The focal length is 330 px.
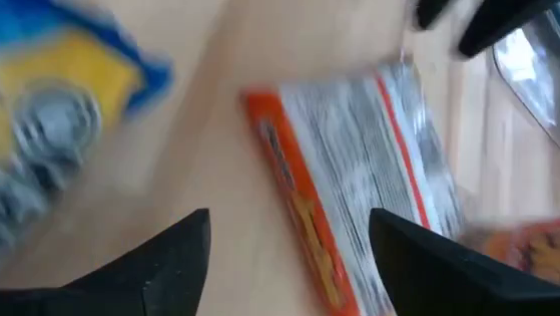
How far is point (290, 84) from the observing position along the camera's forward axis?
7.07 inches

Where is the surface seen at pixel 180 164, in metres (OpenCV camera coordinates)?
(-0.042, 0.003, 0.135)

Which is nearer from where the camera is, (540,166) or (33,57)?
(33,57)

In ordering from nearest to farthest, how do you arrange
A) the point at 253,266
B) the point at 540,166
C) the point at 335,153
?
the point at 253,266 → the point at 335,153 → the point at 540,166

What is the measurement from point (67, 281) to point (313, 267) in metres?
0.112

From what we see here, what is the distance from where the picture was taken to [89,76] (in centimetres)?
9.0

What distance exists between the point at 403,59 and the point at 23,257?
259 millimetres

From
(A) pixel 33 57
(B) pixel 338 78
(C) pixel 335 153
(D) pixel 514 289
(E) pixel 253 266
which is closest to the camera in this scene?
(D) pixel 514 289

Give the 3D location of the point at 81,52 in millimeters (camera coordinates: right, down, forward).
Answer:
(-57, -30, 90)

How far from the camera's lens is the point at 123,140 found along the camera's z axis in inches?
4.83

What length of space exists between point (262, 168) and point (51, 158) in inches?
3.72

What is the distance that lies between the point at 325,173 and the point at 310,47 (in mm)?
77

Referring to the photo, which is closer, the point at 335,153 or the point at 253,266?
the point at 253,266

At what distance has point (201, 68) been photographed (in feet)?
0.485

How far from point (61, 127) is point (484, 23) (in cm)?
17.7

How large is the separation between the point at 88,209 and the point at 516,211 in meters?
0.397

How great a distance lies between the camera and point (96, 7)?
124mm

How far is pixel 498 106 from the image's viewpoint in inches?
14.06

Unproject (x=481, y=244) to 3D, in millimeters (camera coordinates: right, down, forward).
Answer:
(157, 67, 257)

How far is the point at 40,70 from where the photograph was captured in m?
0.082

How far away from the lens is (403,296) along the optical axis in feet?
0.282

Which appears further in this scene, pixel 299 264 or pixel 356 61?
pixel 356 61

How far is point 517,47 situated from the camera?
41.6 centimetres
